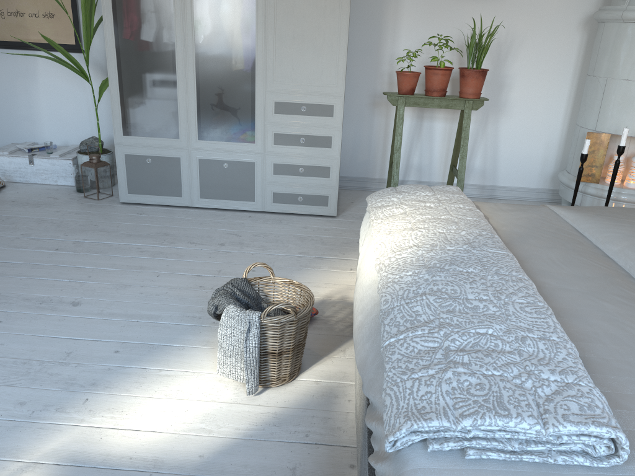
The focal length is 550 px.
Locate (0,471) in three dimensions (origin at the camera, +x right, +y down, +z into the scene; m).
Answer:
(-0.86, 0.61, 1.50)

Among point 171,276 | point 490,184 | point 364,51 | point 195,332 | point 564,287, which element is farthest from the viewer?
point 490,184

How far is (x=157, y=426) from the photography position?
66.4 inches

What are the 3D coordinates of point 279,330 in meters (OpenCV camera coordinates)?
(-0.12, 0.27, 1.78)

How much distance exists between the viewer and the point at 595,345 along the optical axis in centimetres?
119

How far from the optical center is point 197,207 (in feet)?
12.0

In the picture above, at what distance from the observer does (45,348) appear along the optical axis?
2.06 metres

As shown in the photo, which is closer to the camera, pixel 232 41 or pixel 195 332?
pixel 195 332

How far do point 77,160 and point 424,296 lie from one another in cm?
340

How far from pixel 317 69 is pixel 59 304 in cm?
192

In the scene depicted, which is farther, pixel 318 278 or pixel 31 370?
pixel 318 278

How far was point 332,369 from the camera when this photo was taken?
2.01 m

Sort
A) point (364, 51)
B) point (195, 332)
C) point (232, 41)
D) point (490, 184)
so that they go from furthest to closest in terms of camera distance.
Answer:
point (232, 41) → point (490, 184) → point (364, 51) → point (195, 332)

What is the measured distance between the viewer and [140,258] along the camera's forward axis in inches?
112

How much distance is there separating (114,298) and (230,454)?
112cm

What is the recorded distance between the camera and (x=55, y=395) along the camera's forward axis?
1799 mm

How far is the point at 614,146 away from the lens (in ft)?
11.7

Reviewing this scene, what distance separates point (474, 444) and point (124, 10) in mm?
6014

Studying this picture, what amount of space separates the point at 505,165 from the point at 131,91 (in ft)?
13.3

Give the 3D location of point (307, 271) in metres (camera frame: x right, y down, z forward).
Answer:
(-0.05, 0.12, 2.80)

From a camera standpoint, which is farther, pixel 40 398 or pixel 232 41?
pixel 232 41

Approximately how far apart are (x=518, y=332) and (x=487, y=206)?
3.66ft

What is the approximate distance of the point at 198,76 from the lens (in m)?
6.00
